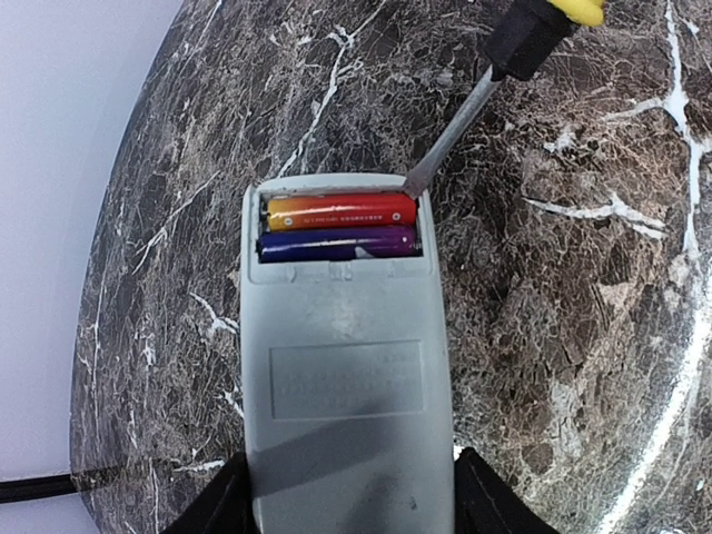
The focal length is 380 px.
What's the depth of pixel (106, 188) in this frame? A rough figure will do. The camera is 0.48m from pixel (106, 188).
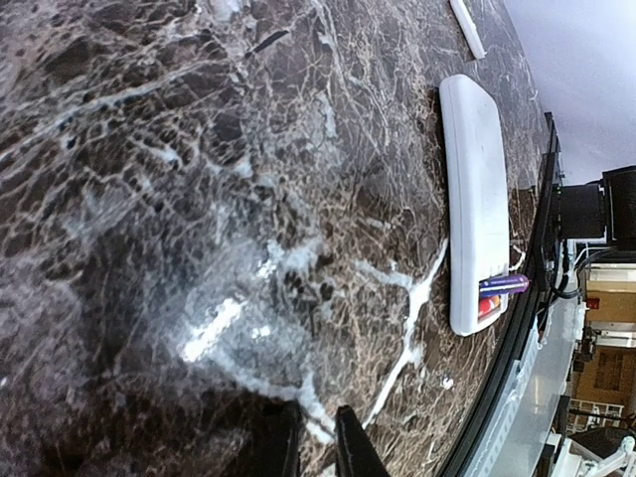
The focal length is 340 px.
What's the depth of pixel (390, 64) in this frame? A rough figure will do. The camera is 0.13m from pixel (390, 64).
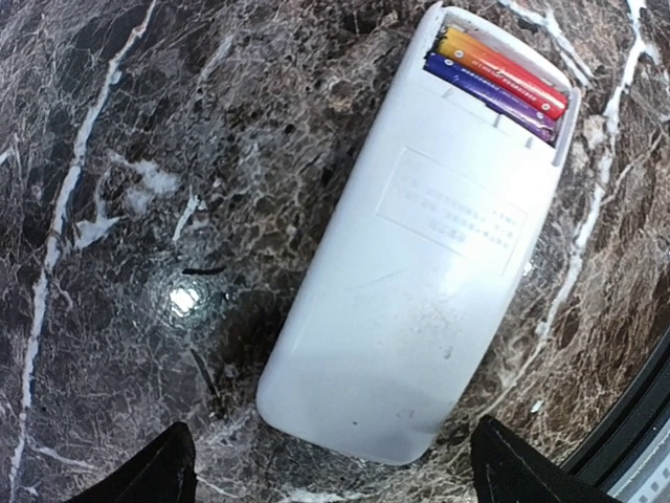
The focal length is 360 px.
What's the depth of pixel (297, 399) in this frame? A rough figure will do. The camera is 0.09m from pixel (297, 399).
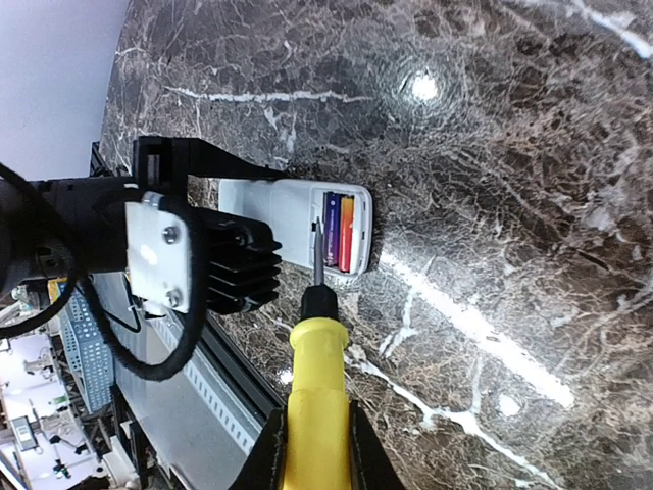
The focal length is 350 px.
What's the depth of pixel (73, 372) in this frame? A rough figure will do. The camera is 0.75m from pixel (73, 372).
